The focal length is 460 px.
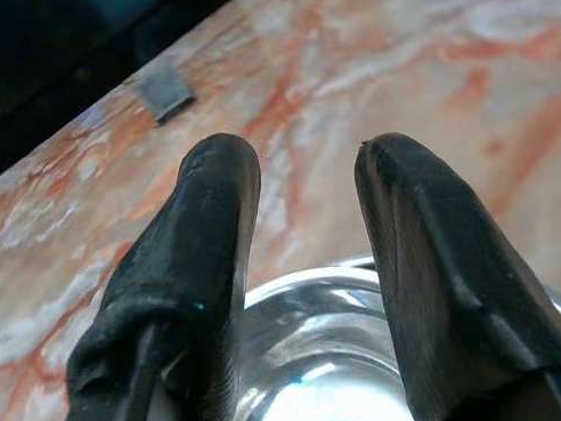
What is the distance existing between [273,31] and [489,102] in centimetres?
40.2

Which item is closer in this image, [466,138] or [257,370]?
[257,370]

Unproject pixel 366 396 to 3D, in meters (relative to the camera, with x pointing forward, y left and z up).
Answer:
(0.187, -0.035, -0.076)

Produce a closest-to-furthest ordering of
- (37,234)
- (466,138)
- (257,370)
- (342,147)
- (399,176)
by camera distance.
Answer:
(399,176) → (257,370) → (466,138) → (342,147) → (37,234)

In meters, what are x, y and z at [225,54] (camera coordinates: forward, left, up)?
(0.665, 0.080, 0.226)

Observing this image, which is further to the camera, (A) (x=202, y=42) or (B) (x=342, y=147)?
(A) (x=202, y=42)

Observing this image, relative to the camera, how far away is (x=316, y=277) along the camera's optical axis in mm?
195

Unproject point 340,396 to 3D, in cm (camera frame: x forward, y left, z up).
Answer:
(19.2, -2.5, -7.8)

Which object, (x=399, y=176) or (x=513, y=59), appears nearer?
(x=399, y=176)

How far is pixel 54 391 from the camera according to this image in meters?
0.323

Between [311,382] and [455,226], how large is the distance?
0.507ft

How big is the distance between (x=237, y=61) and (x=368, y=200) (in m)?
0.556

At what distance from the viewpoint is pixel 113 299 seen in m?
0.066

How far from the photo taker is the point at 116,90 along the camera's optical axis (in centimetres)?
82.7

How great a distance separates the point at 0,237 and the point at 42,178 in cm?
12.1

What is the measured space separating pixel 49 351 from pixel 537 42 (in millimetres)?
426

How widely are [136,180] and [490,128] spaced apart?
368 mm

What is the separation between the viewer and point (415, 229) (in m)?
0.066

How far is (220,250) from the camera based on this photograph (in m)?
0.062

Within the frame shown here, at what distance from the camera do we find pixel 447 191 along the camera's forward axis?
6.8 cm

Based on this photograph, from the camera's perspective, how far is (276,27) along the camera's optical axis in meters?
0.631

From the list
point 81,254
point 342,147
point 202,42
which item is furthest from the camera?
point 202,42

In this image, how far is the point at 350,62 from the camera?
1.421ft
